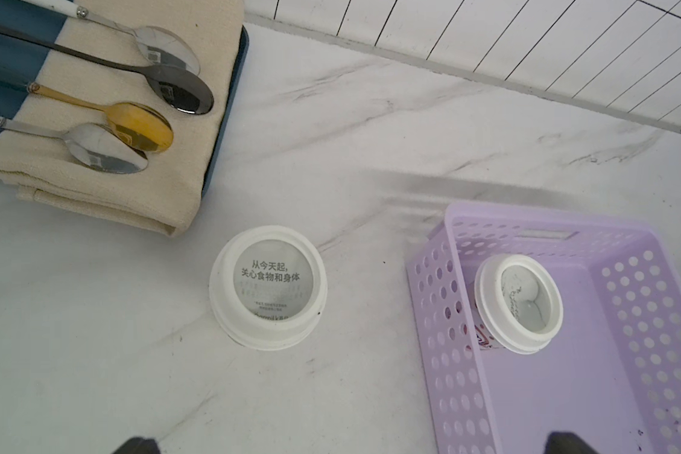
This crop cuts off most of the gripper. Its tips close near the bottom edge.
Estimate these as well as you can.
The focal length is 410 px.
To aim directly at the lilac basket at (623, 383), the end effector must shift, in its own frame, down.
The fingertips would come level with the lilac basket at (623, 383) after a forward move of 233 mm.
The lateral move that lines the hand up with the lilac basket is 287 mm to the right.
